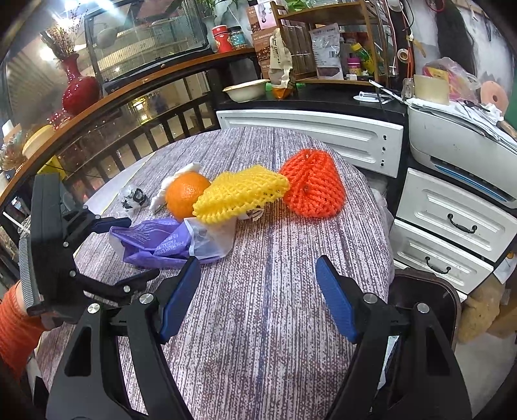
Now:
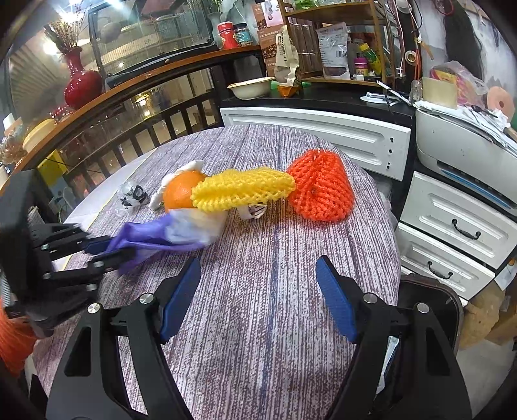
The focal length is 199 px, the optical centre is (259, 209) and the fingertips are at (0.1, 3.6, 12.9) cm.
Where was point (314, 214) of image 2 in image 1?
[306, 211]
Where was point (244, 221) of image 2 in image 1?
[240, 220]
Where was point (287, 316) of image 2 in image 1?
[281, 306]
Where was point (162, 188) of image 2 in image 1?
[162, 191]
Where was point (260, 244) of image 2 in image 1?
[255, 240]
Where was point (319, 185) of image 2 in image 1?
[311, 183]
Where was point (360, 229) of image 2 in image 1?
[351, 224]
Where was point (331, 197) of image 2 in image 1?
[322, 194]
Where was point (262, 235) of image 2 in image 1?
[257, 231]
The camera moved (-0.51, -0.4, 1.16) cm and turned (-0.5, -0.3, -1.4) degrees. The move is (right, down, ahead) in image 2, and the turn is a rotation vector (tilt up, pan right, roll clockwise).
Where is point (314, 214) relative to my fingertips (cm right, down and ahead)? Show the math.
Same point in image 1: (306, 211)
Lens distortion: small
Without the rotation = (306, 211) rotated by (0.5, 0.3, 1.4) degrees = (307, 210)
Parallax in x = 307 − 314 = -7 px, too small to triangulate
Depth ≈ 19.4 cm
Right of the camera = (x − centre x) × depth / focal length = (314 − 259) × 19.4 / 199 = 5.4 cm
Down from the camera = (y − centre y) × depth / focal length = (214 − 209) × 19.4 / 199 = 0.5 cm
From the fingertips = (right, down, depth) − fingertips = (5.4, 0.5, 19.4) − (0.1, 3.6, 12.9) = (5.3, -3.1, 6.5) cm
Between the fingers? no
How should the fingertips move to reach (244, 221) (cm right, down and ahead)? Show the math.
Same point in image 1: (240, 220)
Lens distortion: small
Without the rotation = (240, 220) rotated by (0.5, 0.3, 1.4) degrees = (241, 218)
Parallax in x = 241 − 244 = -3 px, too small to triangulate
Depth ≈ 23.4 cm
Right of the camera = (x − centre x) × depth / focal length = (244 − 259) × 23.4 / 199 = -1.8 cm
Down from the camera = (y − centre y) × depth / focal length = (221 − 209) × 23.4 / 199 = 1.4 cm
From the fingertips = (right, down, depth) − fingertips = (-1.8, 1.4, 23.4) − (0.1, 3.6, 12.9) = (-1.9, -2.2, 10.5) cm
Between the fingers? no
